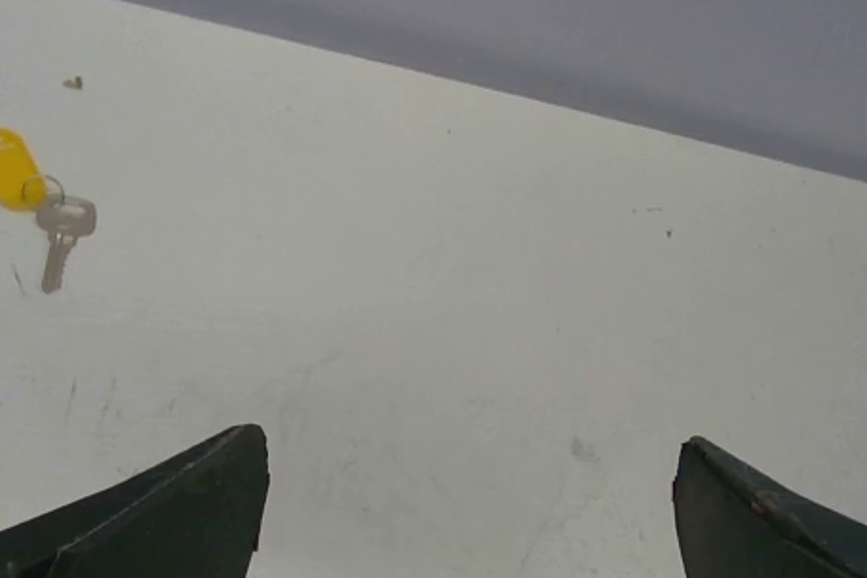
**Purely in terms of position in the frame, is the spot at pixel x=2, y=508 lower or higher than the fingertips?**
In the frame, the spot at pixel x=2, y=508 appears lower than the fingertips.

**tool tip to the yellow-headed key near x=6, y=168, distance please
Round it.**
The gap is 0.33 m.

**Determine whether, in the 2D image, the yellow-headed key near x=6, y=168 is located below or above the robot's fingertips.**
In the 2D image, the yellow-headed key near x=6, y=168 is above the robot's fingertips.

